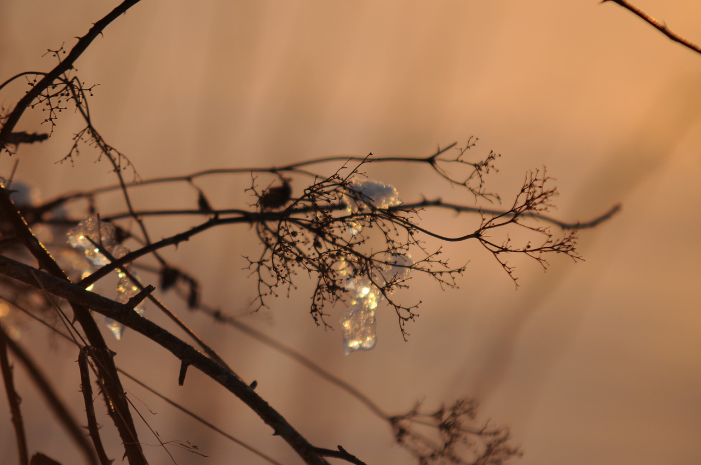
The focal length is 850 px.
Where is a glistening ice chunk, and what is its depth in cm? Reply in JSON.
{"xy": [368, 199], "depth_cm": 34.2}
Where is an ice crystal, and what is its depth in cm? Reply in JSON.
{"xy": [98, 259], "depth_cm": 40.3}
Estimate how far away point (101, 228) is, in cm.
39.2
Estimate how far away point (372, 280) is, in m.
0.347
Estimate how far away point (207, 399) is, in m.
0.435
